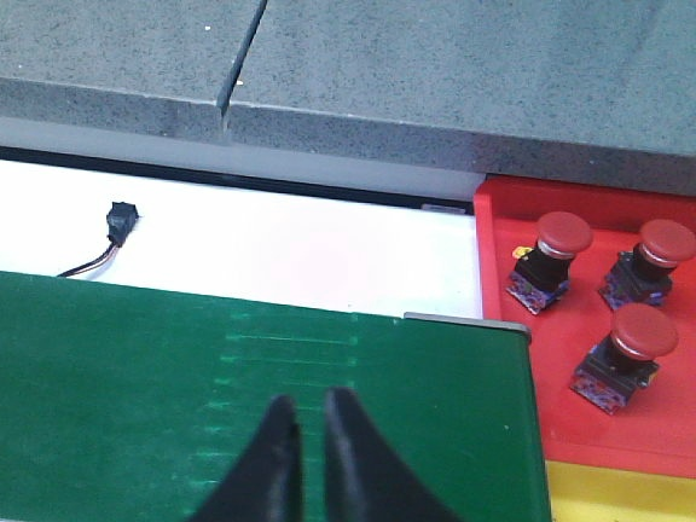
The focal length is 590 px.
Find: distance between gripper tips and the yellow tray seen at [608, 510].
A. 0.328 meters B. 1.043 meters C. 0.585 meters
A. 0.328 meters
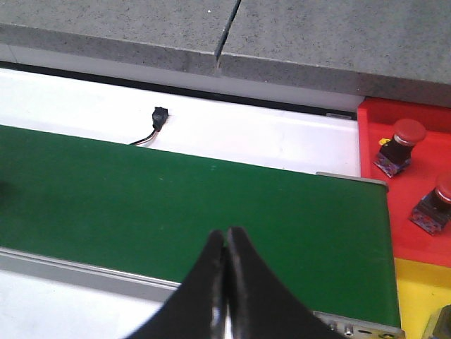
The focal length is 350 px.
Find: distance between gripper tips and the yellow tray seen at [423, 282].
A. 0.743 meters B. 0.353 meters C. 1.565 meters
B. 0.353 meters
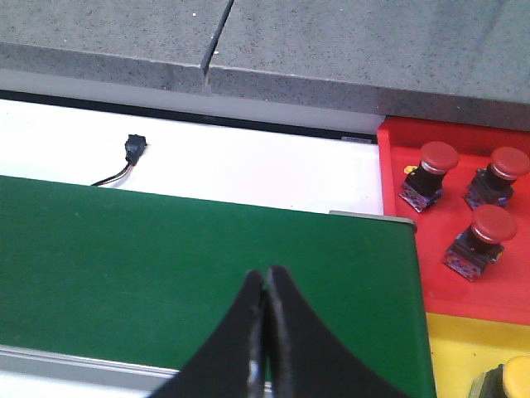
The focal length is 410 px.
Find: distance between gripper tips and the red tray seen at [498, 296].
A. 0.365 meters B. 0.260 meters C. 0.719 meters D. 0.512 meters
A. 0.365 meters
